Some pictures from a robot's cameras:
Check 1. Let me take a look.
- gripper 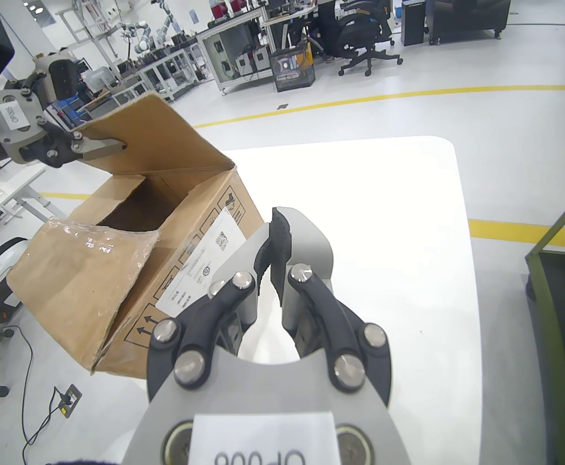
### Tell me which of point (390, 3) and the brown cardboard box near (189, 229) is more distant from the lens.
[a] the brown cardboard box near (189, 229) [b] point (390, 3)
[b]

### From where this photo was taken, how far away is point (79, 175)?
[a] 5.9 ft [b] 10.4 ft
[b]

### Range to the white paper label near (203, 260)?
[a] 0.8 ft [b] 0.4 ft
[a]

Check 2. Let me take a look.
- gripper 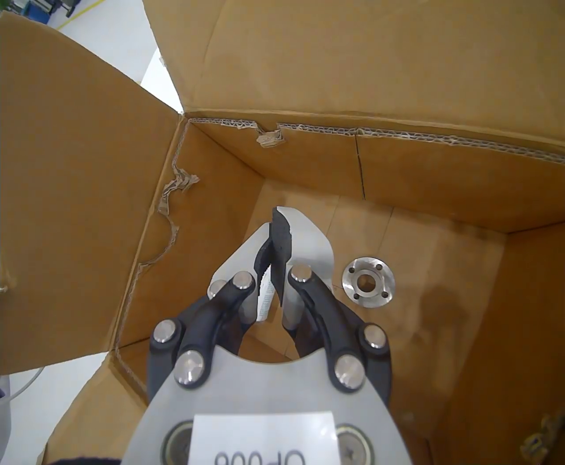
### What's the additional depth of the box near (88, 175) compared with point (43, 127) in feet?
0.1 ft

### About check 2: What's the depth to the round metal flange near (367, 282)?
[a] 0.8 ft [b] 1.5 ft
[a]

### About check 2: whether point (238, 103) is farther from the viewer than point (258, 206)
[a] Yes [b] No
[b]

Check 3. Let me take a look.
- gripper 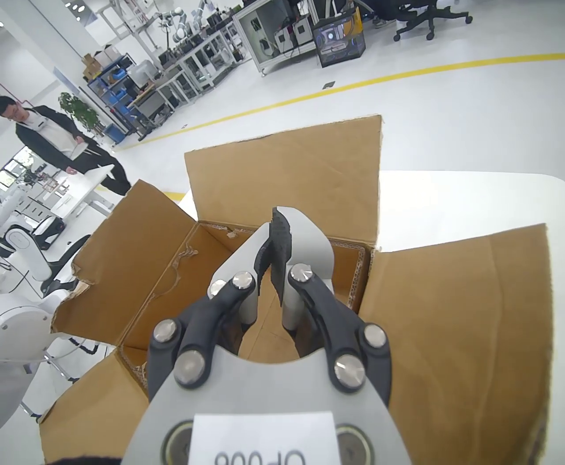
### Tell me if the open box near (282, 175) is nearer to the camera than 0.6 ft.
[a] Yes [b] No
[b]

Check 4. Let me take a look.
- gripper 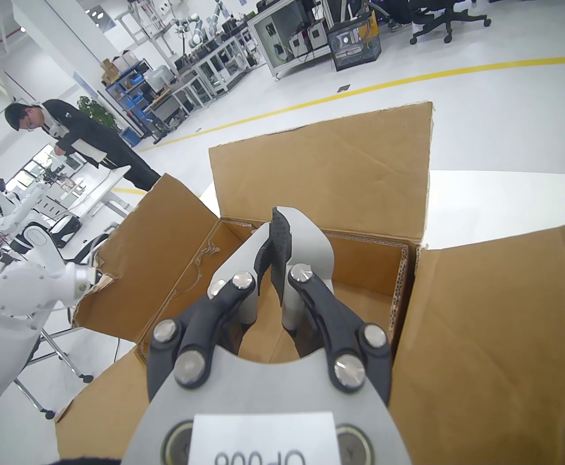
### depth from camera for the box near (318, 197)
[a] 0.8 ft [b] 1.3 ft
[a]

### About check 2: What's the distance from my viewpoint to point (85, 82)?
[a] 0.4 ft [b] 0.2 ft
[a]

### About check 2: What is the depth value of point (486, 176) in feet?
0.4 ft

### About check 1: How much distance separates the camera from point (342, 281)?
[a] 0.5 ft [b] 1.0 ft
[b]

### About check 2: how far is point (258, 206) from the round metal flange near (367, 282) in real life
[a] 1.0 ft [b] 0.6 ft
[b]

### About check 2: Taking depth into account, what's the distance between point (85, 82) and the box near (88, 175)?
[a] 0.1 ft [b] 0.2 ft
[b]

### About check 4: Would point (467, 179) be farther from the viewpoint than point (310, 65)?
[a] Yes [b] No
[b]

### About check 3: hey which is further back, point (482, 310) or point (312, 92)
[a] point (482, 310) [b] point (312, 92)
[b]

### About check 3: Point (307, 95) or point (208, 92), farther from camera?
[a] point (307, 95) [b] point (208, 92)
[b]

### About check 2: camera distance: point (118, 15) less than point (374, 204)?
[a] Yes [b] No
[b]

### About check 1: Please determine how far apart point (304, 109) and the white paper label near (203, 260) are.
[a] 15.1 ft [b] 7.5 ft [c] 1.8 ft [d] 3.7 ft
[b]

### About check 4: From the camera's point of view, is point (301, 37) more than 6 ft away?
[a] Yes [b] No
[a]

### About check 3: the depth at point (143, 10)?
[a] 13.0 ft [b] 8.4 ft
[a]

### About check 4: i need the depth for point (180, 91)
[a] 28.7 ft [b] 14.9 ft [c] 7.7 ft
[b]

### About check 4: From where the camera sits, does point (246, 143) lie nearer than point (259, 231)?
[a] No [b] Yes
[a]

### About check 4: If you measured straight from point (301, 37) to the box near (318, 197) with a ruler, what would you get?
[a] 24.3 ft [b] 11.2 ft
[b]

